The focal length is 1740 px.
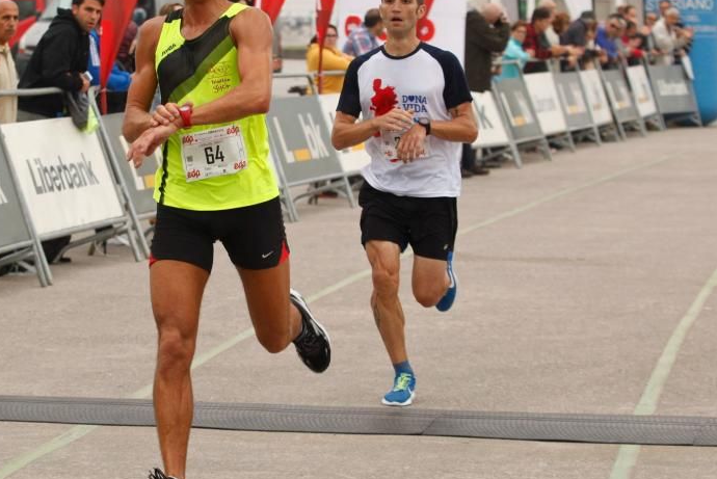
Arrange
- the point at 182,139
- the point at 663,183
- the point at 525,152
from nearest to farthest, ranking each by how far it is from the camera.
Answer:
the point at 182,139
the point at 663,183
the point at 525,152

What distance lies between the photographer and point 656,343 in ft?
28.8

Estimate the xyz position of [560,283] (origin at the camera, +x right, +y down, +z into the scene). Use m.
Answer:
(1.28, 0.28, 10.99)

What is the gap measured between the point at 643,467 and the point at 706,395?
1350 mm

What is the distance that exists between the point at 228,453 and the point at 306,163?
8875 millimetres

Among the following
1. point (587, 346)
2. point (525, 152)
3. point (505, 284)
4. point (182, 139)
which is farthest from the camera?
point (525, 152)

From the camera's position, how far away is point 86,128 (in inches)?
470

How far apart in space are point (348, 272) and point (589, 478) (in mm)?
5670

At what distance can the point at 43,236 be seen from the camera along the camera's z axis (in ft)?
36.6

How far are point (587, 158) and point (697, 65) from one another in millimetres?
7963

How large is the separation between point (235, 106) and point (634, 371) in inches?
126

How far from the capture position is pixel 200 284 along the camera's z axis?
5608 millimetres

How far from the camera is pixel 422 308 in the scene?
397 inches

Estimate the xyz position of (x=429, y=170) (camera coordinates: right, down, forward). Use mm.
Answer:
(306, -295, 7483)

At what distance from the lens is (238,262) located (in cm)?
587

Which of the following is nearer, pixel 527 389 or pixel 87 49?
pixel 527 389

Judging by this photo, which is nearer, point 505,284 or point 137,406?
point 137,406

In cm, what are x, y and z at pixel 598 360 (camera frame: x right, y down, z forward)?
(115, 58, 833)

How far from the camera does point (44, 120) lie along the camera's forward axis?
1158 centimetres

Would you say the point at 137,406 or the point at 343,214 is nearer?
the point at 137,406

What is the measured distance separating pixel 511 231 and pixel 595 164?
706cm

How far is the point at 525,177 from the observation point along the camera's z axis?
1903 cm

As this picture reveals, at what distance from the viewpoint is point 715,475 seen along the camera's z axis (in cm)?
606
